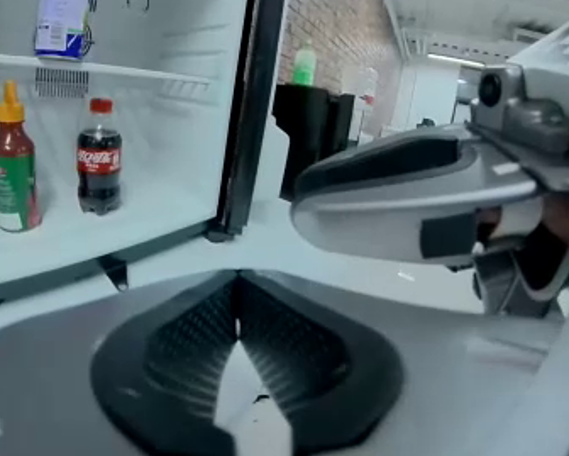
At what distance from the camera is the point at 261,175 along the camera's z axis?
426 millimetres

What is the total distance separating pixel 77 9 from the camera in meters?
0.127

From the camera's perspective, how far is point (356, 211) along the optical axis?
10.4 cm

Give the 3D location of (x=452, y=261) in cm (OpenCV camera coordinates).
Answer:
(6.8, 1.7, 10.2)

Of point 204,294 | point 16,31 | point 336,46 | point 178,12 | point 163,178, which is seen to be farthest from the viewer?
point 336,46

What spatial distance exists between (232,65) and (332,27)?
1.547 metres

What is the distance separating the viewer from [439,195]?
0.094 m

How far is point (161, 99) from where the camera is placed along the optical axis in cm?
39.4

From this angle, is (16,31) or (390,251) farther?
(16,31)

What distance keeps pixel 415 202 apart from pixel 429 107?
19.591 ft

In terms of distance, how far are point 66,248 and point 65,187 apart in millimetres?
167

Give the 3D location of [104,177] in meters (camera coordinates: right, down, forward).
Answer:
(-0.233, -0.054, 0.277)

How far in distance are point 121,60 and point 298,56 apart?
0.808 m

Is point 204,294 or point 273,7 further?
point 273,7

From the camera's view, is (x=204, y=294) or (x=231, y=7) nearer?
(x=204, y=294)

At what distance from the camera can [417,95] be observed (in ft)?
15.479

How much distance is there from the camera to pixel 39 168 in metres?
0.295

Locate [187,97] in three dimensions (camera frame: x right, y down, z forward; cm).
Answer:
(-15.9, -21.2, 36.1)

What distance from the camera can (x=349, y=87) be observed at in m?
1.570

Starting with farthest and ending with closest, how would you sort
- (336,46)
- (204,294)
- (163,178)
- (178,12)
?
(336,46)
(163,178)
(178,12)
(204,294)

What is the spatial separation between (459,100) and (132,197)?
6.065m

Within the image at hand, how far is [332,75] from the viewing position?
164.3cm

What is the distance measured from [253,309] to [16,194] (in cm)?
30.0
